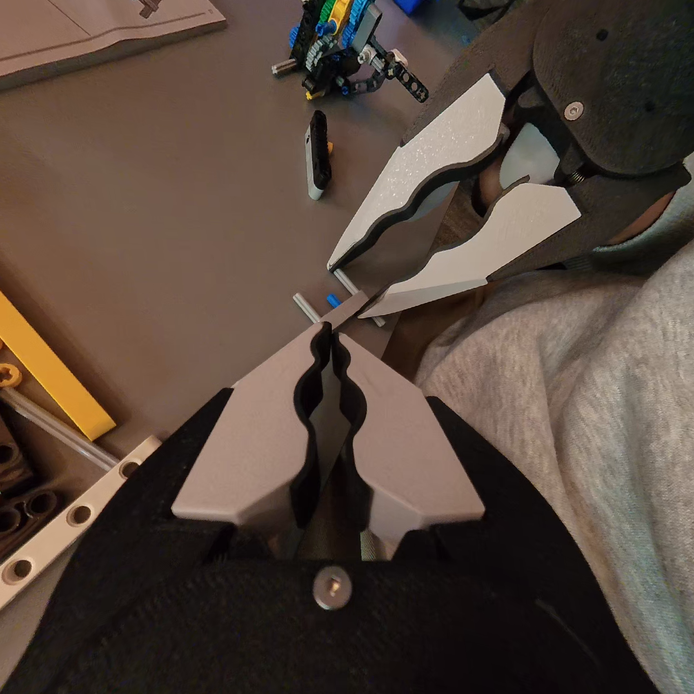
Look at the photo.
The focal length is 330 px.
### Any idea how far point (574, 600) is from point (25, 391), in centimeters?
14.9

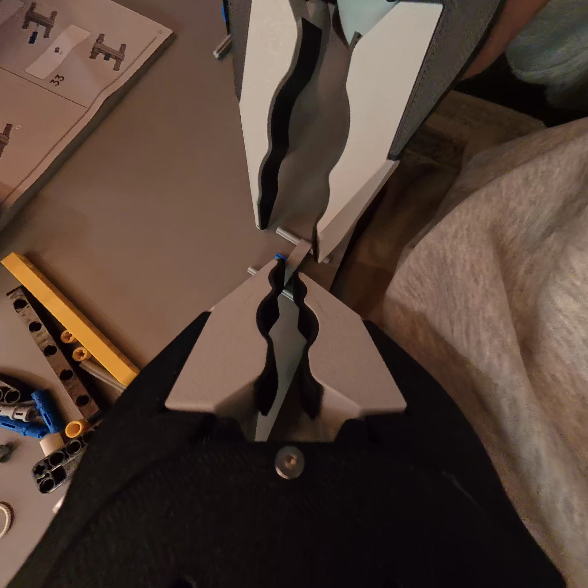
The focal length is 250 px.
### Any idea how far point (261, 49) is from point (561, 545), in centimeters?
20.1

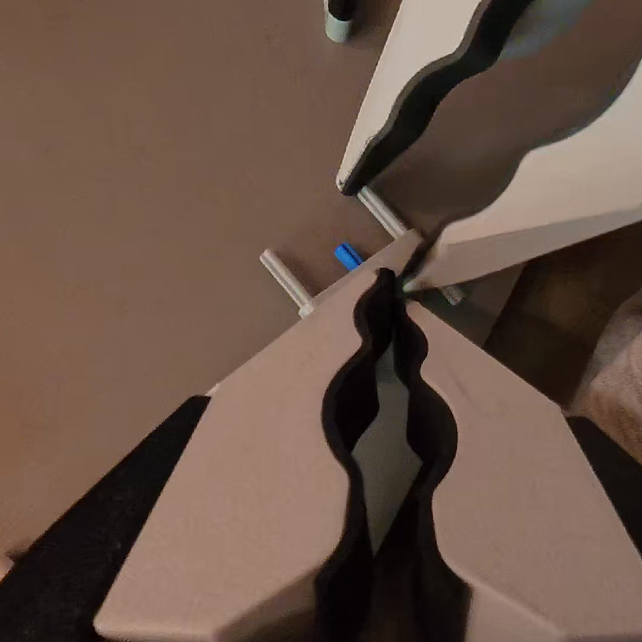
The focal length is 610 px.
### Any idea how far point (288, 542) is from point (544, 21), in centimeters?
13.8

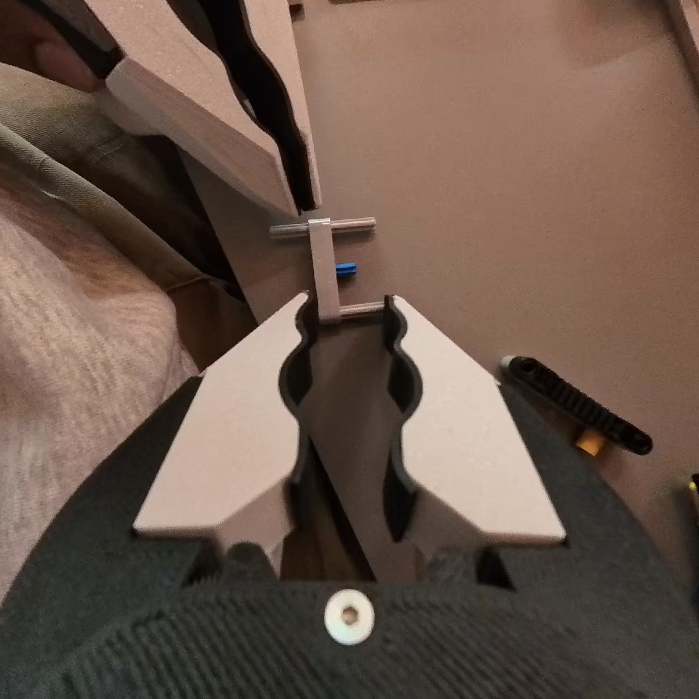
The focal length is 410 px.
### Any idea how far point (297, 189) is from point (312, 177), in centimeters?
0.7

